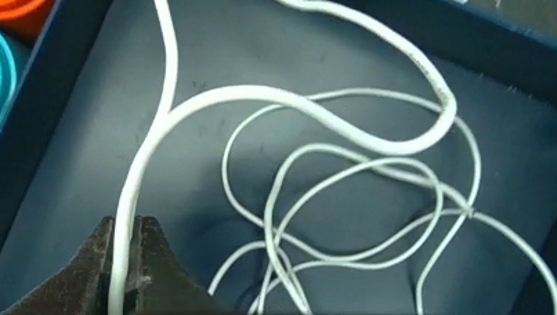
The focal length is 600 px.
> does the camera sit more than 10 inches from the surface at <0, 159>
Nope
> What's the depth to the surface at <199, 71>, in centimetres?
23.1
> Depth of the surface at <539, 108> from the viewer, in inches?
9.4
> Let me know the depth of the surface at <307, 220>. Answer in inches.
9.1
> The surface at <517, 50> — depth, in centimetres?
19.6
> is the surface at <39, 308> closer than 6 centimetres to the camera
Nope
